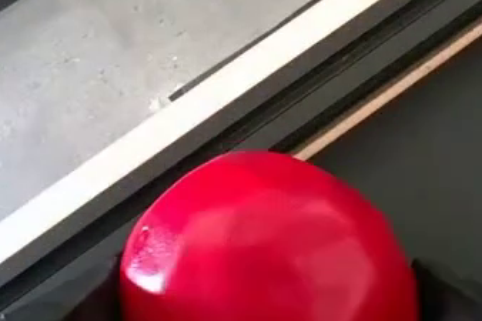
how far the tomato from gripper fingers

The Euclidean distance from the gripper fingertips to the tomato is 2.5 cm.

